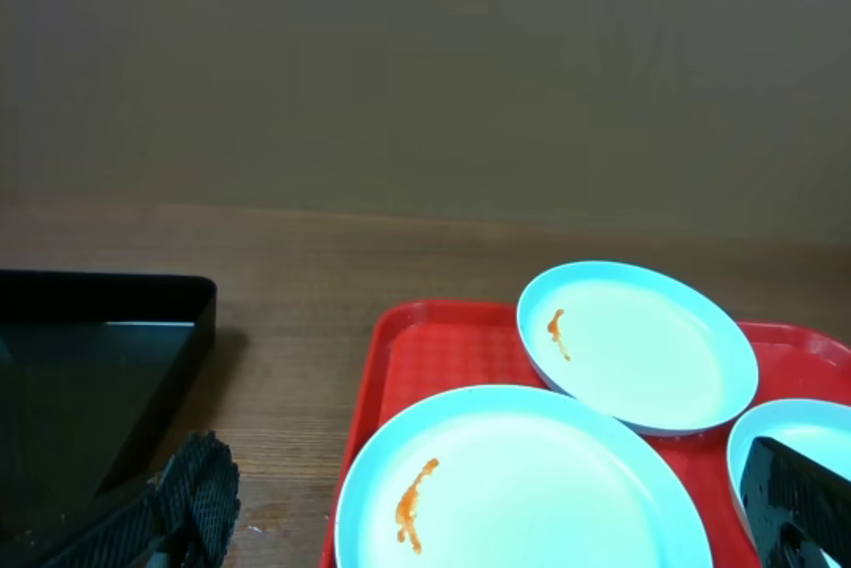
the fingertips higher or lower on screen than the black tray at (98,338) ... lower
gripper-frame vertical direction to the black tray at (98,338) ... down
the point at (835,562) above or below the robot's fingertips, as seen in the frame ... below
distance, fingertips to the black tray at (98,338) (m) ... 0.384
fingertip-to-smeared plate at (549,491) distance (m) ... 0.216
